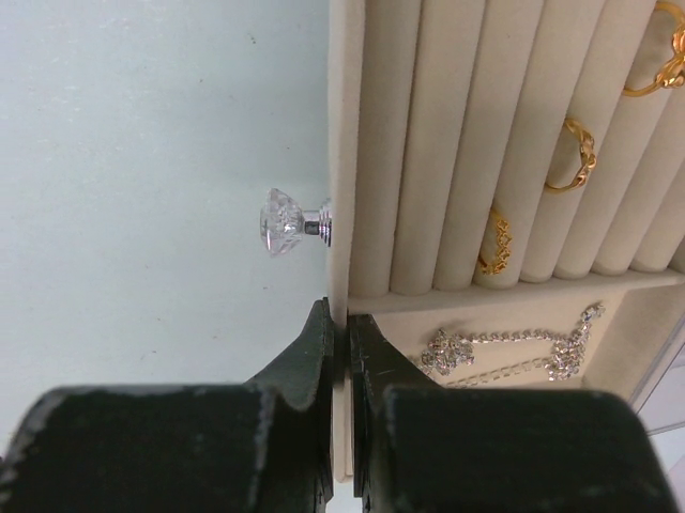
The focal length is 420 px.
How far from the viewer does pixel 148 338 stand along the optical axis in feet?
0.708

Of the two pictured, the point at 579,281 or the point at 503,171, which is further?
the point at 579,281

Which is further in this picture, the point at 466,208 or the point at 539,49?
the point at 466,208

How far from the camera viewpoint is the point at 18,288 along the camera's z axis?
0.182 m

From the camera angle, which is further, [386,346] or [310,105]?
[310,105]

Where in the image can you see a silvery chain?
(445, 350)

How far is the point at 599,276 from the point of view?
0.712 feet

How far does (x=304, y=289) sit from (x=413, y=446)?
0.622ft

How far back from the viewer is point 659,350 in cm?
23.1

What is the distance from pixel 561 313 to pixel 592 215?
6.8cm

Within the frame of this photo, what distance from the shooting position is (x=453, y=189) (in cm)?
17.2

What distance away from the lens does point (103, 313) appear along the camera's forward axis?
0.658 ft

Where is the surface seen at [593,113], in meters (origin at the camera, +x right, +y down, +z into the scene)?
(0.100, -0.059, 0.168)

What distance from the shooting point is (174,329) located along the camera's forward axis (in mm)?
217

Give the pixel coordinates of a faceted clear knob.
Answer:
(285, 221)

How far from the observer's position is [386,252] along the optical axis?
17.4 centimetres

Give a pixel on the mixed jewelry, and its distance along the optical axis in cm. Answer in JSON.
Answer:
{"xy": [564, 155], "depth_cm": 17.6}

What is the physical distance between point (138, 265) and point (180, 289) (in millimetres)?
22

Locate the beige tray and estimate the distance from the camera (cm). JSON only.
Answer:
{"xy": [448, 128], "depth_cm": 15.4}

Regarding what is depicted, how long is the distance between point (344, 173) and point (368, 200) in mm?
40

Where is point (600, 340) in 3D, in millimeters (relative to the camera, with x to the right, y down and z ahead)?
(158, 51, 258)
